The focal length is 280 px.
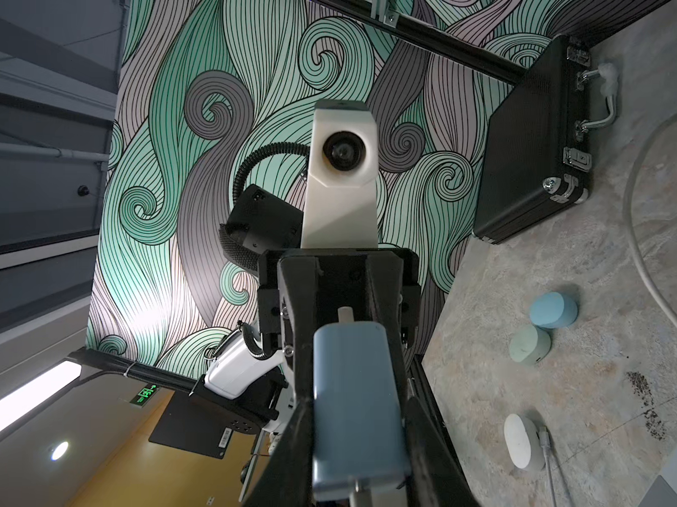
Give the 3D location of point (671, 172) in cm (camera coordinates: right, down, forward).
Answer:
(35.3, -8.0, 28.0)

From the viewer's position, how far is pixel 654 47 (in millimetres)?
342

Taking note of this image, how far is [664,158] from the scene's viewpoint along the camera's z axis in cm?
29.1

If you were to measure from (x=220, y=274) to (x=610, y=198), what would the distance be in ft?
2.769

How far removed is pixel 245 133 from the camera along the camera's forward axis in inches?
29.63

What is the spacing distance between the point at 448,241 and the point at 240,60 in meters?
0.683

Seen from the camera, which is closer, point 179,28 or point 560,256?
point 560,256

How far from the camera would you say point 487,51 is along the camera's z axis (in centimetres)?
62.9

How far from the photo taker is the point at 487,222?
0.509 m

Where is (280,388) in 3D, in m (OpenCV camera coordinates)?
(-0.093, 0.209, 0.479)

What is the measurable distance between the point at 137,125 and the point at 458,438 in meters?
1.005

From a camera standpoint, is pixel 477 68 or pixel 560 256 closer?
pixel 560 256

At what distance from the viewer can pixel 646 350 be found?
255 millimetres

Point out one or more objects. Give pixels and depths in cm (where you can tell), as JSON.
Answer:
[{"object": "white cable plug", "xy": [359, 489]}, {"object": "case", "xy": [356, 408], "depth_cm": 8.3}]

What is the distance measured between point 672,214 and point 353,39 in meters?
0.689

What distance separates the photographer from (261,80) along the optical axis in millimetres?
725

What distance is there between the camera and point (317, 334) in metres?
0.099

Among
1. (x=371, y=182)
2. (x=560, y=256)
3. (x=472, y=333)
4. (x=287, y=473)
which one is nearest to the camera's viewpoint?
(x=287, y=473)
